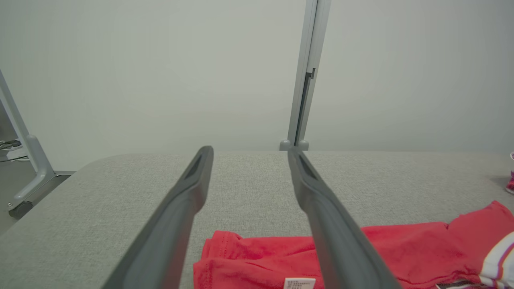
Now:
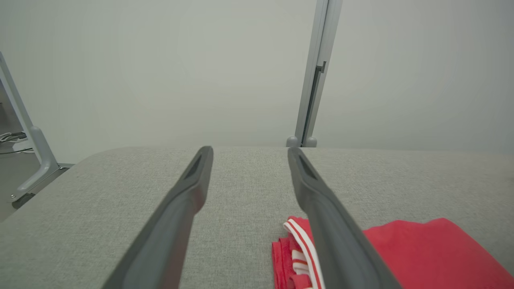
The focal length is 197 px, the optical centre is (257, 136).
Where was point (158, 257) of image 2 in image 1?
on the gripper
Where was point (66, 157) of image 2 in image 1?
[62, 164]
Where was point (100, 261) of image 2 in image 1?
[107, 261]
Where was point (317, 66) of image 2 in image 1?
[307, 73]
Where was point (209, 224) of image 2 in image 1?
[206, 225]
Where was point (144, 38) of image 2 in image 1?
[139, 48]
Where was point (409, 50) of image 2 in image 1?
[393, 56]
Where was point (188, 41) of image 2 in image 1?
[183, 50]
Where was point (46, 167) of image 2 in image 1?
[42, 174]
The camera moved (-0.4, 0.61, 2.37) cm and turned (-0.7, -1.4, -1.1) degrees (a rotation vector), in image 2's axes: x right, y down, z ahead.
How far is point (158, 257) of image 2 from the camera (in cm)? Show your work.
Match in image 1: it moves with the camera, so can't triangulate
Estimated depth: about 5.5 cm
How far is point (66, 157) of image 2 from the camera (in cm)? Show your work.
Match in image 1: (62, 164)
Lens distortion: too large to triangulate
Estimated depth: about 81.2 cm
